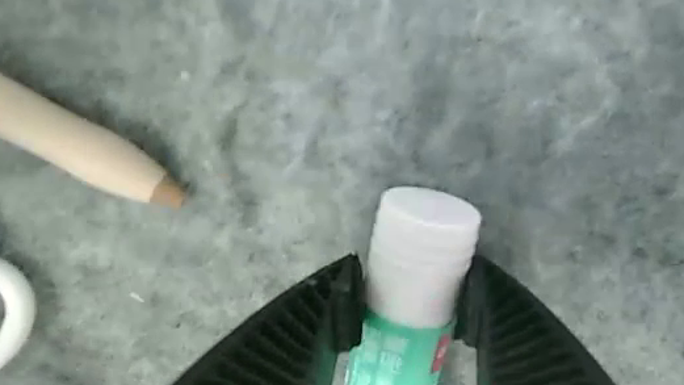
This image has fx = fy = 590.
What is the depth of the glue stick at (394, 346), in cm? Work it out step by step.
Actual size ≈ 1.7 cm
Opposite edges: (361, 339), (443, 358)
Size in the image = √((443 − 361)² + (358 − 339)²) = 84 px
Depth = focal length × actual size / size in the image = 590 × 1.7 / 84 = 11.9 cm
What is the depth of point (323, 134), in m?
0.13
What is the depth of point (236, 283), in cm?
13.5
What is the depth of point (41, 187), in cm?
13.0
